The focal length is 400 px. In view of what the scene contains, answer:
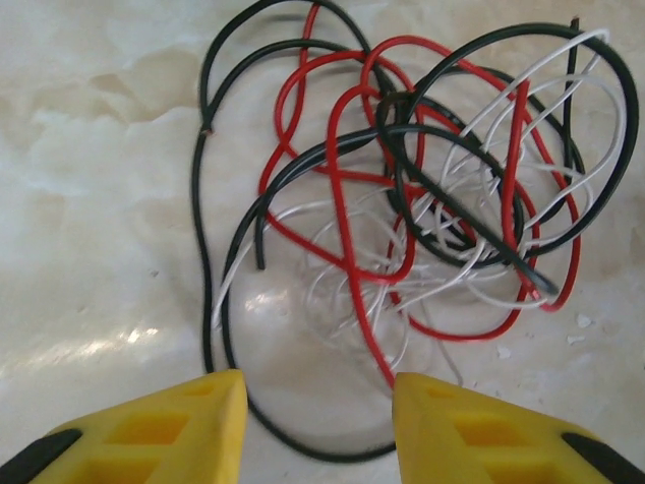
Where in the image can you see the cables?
[415, 192]

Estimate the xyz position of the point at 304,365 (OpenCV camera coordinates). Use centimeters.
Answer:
(-0.7, 4.6, 14.7)

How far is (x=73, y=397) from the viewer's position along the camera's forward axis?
4.92 inches

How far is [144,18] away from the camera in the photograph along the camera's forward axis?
151mm

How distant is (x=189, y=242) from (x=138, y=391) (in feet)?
0.17

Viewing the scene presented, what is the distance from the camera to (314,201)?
0.519 feet

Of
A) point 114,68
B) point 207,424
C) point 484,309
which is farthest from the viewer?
point 484,309

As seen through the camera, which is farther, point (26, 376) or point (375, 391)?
point (375, 391)

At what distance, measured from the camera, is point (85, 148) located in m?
0.14

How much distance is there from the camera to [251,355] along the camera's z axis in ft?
0.47

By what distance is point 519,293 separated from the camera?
178 millimetres

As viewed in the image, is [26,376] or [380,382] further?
[380,382]

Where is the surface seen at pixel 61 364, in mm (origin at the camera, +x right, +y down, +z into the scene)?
(-84, 39, 125)

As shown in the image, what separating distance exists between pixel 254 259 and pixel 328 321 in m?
0.04

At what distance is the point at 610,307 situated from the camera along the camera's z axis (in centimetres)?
19.3

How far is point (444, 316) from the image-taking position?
16.7cm

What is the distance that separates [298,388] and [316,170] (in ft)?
0.27

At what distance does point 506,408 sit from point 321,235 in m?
0.10
